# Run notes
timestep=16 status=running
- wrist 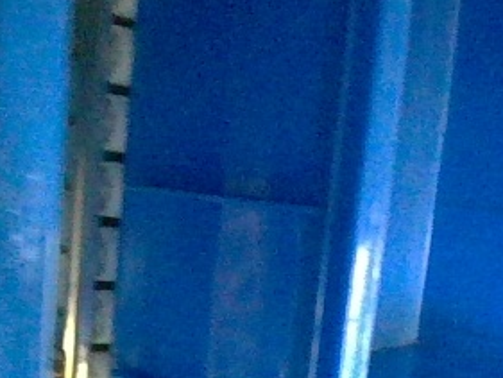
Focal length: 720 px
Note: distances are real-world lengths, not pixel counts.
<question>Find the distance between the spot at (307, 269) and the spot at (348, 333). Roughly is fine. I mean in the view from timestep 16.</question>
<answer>3 cm.</answer>
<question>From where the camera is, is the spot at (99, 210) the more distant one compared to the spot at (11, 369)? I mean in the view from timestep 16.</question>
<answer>Yes.</answer>
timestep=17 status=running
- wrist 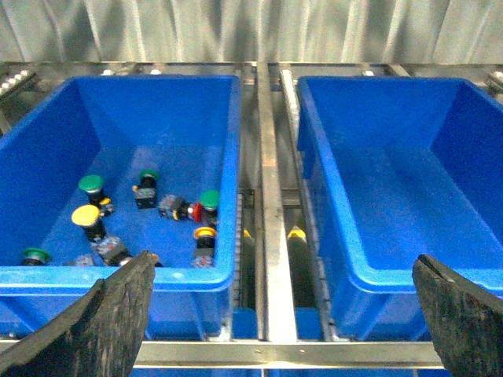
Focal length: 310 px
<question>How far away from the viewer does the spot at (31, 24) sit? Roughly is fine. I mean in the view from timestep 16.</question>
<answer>16 cm.</answer>
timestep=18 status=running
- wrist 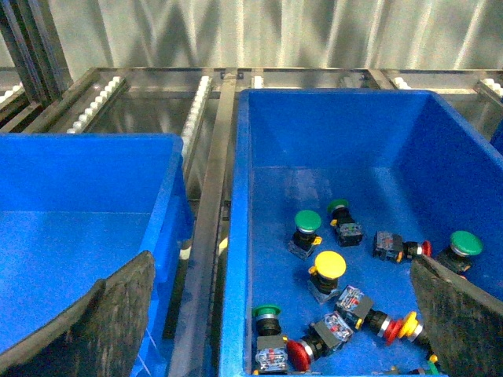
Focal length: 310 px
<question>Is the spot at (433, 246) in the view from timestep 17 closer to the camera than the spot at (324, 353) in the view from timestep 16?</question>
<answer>No.</answer>
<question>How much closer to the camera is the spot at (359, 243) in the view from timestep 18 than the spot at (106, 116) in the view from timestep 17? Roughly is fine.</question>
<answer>18 cm.</answer>
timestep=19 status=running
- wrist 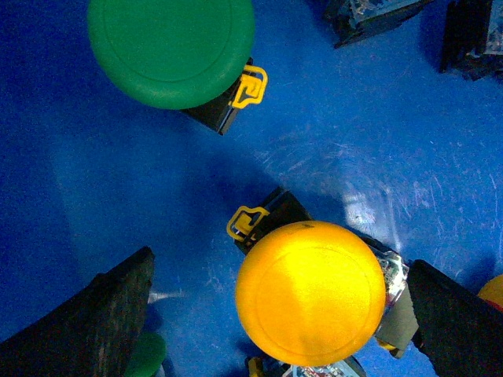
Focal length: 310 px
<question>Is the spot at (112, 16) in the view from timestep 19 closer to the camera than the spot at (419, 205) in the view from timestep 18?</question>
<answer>Yes.</answer>
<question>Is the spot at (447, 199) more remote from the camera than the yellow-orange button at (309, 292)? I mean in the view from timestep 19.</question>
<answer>Yes.</answer>
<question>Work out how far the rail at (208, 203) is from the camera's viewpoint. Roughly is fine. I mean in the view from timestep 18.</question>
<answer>52 cm.</answer>
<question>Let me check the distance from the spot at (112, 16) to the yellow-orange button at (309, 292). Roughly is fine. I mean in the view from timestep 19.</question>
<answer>8 cm.</answer>
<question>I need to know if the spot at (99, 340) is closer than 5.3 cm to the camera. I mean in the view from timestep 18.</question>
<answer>No.</answer>
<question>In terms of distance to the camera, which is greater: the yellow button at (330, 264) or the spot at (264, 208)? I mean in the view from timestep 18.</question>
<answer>The spot at (264, 208).</answer>
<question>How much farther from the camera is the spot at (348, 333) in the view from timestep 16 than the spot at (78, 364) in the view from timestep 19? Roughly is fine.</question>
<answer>19 cm.</answer>
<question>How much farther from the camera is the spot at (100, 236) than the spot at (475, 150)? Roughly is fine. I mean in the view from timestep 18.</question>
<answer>7 cm.</answer>
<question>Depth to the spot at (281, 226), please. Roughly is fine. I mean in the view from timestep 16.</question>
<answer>28 cm.</answer>
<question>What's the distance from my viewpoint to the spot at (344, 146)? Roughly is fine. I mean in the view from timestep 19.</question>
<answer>14 cm.</answer>
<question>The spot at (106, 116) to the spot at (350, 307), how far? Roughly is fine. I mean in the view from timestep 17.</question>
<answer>64 cm.</answer>
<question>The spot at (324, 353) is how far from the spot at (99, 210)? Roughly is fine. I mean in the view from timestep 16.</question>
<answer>16 cm.</answer>
